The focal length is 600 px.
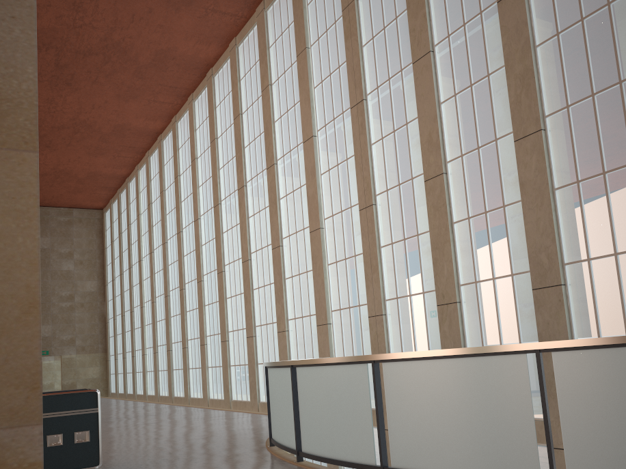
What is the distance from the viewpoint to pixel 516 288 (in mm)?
14174

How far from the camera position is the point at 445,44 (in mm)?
16783

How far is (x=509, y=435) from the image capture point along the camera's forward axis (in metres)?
6.99

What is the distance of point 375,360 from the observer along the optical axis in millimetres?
8418

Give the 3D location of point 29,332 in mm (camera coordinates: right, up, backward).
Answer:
(-2090, -727, -4440)

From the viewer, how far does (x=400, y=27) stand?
61.0ft

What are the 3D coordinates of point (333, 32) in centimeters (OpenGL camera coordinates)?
(72, 716, -2206)

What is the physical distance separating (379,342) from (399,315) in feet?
4.04

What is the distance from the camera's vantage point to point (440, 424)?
7.59m

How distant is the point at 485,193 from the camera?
1522cm

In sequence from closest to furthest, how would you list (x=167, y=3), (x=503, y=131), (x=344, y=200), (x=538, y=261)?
1. (x=538, y=261)
2. (x=503, y=131)
3. (x=344, y=200)
4. (x=167, y=3)

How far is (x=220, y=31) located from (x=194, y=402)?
19.8 m

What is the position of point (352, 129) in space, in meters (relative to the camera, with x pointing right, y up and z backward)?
(1.31, 3.49, -20.44)

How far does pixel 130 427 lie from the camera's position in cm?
1921

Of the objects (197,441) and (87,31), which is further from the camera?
(87,31)

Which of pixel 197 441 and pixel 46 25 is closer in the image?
pixel 197 441

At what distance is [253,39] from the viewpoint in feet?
92.8

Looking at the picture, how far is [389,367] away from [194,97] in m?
29.6

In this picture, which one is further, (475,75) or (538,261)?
(475,75)

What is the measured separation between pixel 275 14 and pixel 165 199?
17407 mm

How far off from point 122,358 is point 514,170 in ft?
142

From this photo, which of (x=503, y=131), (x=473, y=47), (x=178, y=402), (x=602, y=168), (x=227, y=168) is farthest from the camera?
(x=178, y=402)

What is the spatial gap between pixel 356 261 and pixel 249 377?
32.7 ft
